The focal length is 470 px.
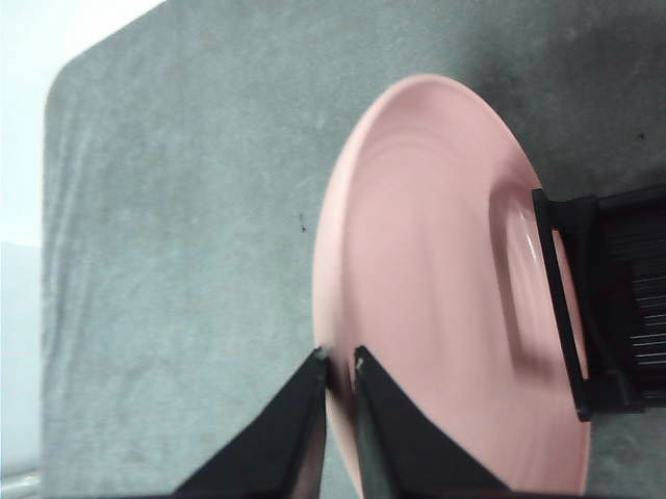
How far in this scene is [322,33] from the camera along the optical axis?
0.405 meters

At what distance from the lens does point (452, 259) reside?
0.235 m

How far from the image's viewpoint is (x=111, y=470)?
17.67 inches

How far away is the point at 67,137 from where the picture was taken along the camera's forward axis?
57.8 cm

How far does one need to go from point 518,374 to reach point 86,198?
0.494 m

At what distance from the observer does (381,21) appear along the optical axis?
1.236 ft

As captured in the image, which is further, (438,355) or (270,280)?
(270,280)

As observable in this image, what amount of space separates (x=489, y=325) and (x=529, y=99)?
0.518 ft

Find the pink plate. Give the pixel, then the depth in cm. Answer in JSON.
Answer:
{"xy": [449, 300], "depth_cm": 22.6}

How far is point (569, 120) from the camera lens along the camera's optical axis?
29.6cm

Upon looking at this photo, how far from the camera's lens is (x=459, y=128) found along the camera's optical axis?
0.235m

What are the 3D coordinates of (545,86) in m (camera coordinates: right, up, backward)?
(0.132, 0.106, -0.306)

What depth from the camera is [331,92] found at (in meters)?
0.390

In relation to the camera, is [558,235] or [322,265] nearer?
[322,265]

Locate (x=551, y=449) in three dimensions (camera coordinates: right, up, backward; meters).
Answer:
(0.104, -0.099, -0.235)

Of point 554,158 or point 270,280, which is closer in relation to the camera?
point 554,158

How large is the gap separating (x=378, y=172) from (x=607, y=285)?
6.03 inches

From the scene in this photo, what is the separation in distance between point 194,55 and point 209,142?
0.103 m
